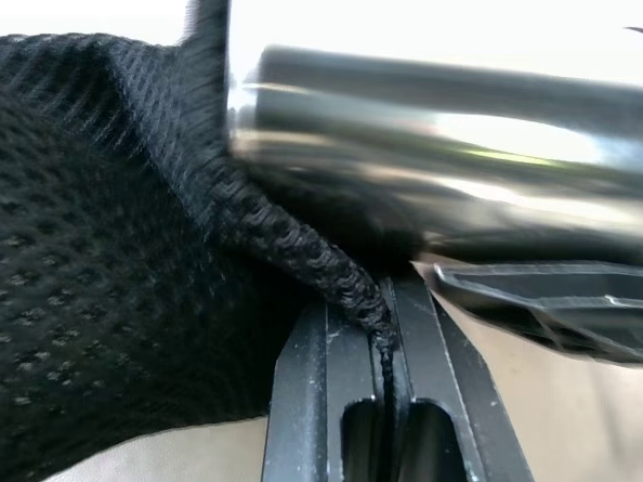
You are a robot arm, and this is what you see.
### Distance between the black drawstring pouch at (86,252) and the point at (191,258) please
around 1.5 cm

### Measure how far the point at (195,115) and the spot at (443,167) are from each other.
around 3.7 cm

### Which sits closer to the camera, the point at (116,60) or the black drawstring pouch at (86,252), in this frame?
the black drawstring pouch at (86,252)

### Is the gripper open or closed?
The gripper is closed, with the black cord held between its jaws.

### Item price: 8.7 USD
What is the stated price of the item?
The stated price of the item is 8.7 USD.

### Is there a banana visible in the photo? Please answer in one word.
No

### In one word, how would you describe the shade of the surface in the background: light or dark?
Light

